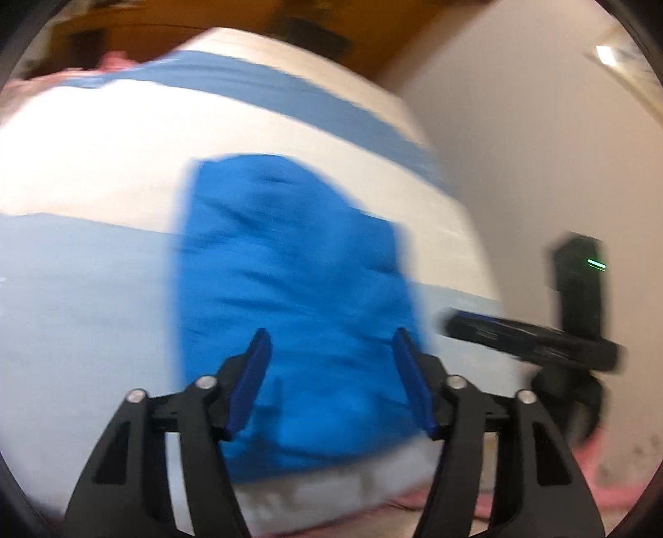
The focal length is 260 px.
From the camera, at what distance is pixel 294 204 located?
0.708 ft

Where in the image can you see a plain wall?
(539, 145)

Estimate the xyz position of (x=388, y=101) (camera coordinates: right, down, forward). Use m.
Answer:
(0.262, -0.817, 0.977)

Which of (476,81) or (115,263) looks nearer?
(115,263)

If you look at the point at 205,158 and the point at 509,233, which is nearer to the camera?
the point at 205,158

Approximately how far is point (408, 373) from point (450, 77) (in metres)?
1.688

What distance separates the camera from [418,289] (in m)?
0.401

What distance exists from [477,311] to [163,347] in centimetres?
56.9

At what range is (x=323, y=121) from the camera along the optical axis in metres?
0.504

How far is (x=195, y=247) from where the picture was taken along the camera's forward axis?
197 millimetres

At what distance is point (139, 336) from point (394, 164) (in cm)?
63.1

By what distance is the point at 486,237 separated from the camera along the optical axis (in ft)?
2.770

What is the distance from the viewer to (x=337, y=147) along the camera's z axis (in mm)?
473

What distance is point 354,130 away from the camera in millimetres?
568

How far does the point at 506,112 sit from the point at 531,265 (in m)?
0.689

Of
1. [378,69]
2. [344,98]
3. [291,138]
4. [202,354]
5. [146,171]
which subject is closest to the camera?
[202,354]

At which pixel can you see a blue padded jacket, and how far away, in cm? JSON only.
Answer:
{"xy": [290, 298], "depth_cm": 20.0}

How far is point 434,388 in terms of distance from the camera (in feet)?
0.245

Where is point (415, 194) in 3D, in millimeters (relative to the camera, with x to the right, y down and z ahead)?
(201, -193, 571)
